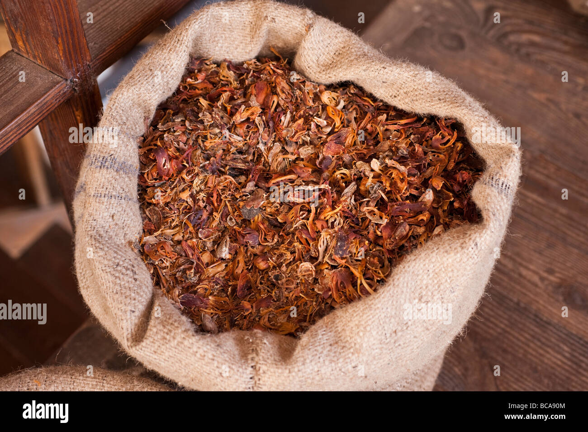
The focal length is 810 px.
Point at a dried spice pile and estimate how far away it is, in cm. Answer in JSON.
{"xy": [289, 192], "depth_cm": 77.8}
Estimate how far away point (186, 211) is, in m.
0.78
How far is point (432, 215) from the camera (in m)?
0.77
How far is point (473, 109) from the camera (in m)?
0.77
